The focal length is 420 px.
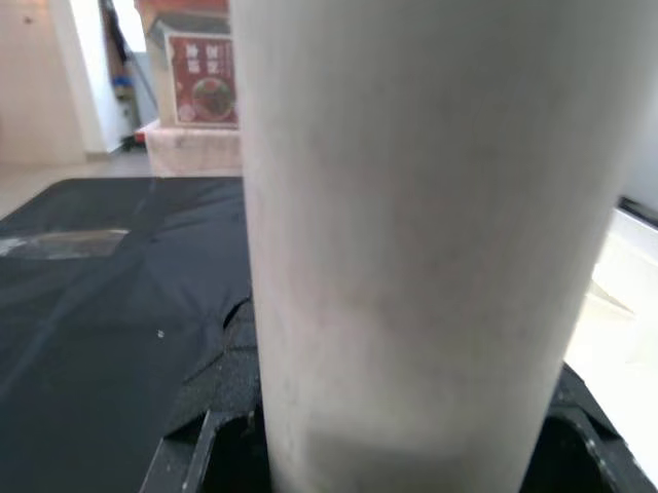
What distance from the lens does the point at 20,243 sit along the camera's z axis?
440 millimetres

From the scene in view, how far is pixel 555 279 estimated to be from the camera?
0.163ft

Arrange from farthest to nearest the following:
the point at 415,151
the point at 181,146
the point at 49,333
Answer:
1. the point at 181,146
2. the point at 49,333
3. the point at 415,151

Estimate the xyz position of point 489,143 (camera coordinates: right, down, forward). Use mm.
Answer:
(16, -10, 42)

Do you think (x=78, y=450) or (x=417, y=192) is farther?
(x=78, y=450)

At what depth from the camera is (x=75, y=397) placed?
26.2cm

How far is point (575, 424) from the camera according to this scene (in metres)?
0.06

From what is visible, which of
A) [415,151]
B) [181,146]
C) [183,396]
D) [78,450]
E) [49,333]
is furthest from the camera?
[181,146]

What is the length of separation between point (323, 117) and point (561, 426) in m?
0.06

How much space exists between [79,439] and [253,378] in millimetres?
235

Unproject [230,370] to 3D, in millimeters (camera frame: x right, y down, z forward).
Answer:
(-16, 20, 66)

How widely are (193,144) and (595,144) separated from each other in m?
0.99

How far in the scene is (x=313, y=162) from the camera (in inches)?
1.82

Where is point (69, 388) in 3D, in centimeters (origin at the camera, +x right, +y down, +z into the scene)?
(-17.1, 9.5, 26.9)

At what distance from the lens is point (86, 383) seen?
273 mm

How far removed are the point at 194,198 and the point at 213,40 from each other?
508 mm

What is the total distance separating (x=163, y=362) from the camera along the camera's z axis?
0.29m

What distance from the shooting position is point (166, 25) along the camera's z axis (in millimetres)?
869

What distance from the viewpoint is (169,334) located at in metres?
0.31

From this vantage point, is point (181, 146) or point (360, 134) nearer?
point (360, 134)

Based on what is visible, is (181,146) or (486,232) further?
(181,146)

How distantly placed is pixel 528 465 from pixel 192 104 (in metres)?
1.01

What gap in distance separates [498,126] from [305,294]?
3.0 centimetres
